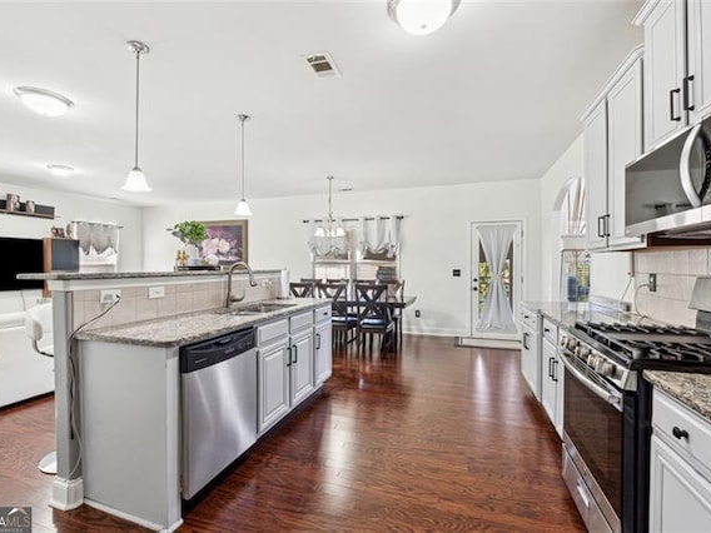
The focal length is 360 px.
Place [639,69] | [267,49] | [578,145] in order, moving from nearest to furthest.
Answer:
[639,69] → [267,49] → [578,145]

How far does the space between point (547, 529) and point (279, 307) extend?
2.29 metres

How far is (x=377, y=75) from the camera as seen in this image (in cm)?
258

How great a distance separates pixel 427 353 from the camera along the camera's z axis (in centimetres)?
495

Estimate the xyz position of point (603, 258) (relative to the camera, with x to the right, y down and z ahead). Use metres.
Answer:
(2.20, -0.07, 3.20)

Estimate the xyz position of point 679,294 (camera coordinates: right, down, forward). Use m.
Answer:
(1.89, 0.17, 2.11)

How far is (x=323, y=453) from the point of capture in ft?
7.74

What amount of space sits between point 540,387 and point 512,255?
3.46m

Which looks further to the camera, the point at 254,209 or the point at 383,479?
the point at 254,209

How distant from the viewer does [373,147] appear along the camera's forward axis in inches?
164

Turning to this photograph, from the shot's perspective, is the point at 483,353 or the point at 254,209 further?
the point at 254,209

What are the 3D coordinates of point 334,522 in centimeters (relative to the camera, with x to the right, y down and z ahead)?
(-10, 125, 175)

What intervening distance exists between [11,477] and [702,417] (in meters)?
3.24

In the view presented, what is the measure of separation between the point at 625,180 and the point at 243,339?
2.34m

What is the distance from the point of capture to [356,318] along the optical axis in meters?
5.06

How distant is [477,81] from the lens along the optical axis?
8.73 ft

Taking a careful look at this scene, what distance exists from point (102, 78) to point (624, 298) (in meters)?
4.26

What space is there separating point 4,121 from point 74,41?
6.87ft

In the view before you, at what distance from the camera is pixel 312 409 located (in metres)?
3.05

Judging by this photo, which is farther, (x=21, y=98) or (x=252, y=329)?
(x=21, y=98)

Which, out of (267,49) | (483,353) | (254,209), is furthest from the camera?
(254,209)

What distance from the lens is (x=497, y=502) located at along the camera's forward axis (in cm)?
189

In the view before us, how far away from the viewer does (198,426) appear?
1.81 metres
